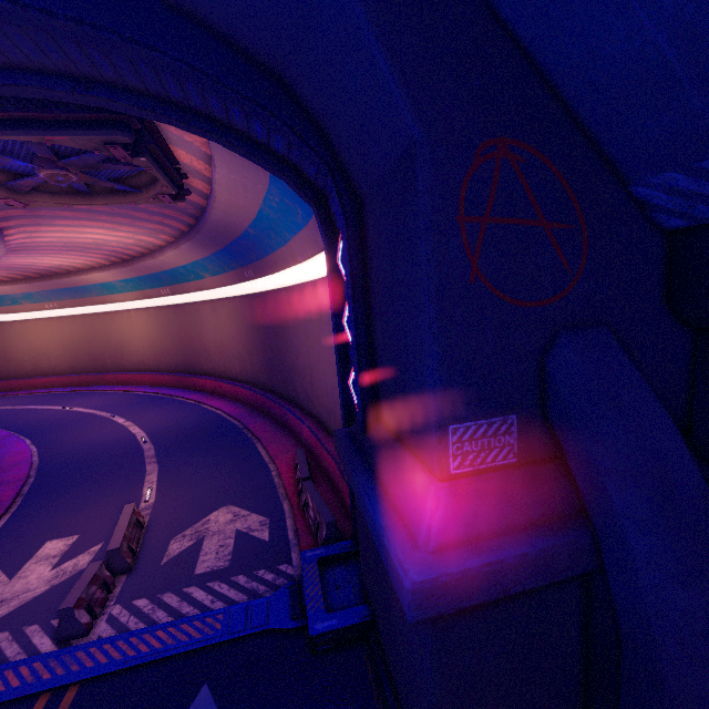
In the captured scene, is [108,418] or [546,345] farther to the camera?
[108,418]

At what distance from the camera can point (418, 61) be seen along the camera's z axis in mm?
3494

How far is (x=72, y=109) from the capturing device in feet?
24.3

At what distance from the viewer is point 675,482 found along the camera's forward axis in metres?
3.53

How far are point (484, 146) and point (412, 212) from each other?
972 mm

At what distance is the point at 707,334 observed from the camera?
14.9ft

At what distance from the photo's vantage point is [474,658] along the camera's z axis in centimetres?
412

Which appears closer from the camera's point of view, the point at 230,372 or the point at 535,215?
the point at 535,215

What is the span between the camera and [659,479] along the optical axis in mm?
3516

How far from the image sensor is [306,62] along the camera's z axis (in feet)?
15.2

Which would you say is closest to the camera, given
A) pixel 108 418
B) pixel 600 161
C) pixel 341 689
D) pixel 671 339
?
pixel 600 161

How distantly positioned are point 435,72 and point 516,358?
10.3ft

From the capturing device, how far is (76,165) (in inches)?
377

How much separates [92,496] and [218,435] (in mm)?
6410

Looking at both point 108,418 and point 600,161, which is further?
point 108,418

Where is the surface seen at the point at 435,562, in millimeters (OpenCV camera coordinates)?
(843, 2151, 3672)

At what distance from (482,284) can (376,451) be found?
3275 mm

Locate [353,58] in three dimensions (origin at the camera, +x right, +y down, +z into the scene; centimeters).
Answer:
(-1, -321, 384)

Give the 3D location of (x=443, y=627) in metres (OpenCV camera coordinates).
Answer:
(1.00, 3.05, 3.96)

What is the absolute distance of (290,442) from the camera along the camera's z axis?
57.7ft

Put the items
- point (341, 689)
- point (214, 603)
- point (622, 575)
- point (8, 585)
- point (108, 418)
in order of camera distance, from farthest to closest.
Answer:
point (108, 418) > point (8, 585) > point (214, 603) > point (341, 689) > point (622, 575)

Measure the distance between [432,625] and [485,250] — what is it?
4.19m

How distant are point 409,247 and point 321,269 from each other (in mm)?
9920
